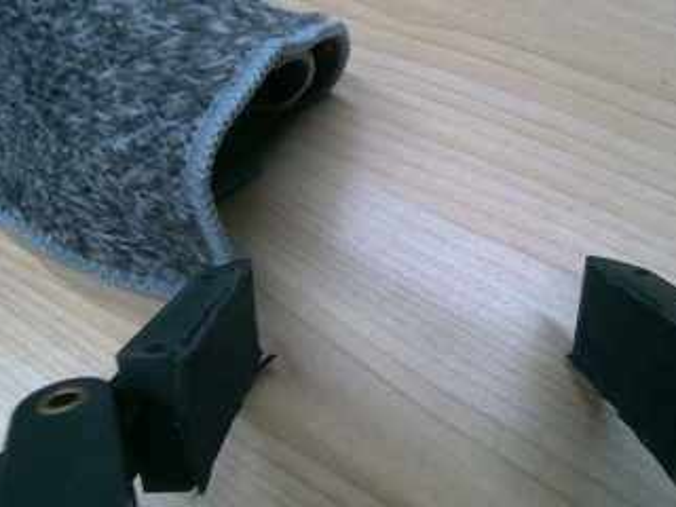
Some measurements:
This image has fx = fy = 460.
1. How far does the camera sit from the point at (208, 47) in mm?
~120 mm.
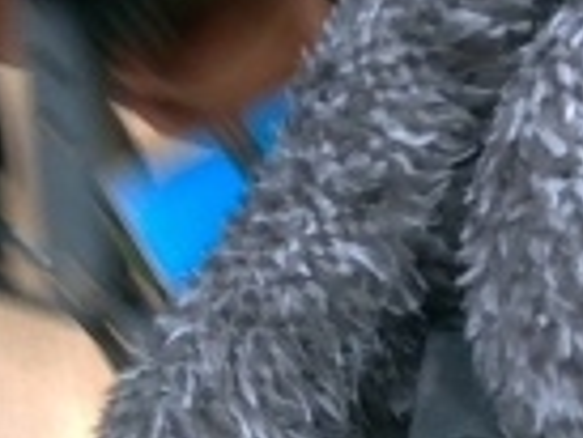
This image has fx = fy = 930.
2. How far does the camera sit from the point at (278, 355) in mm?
~87 mm.
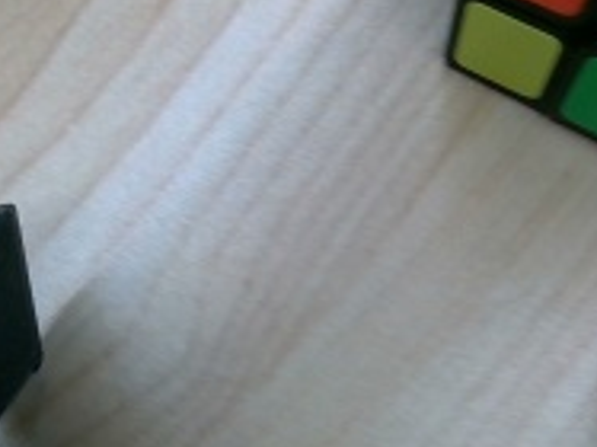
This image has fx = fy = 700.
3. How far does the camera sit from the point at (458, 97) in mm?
~110 mm.
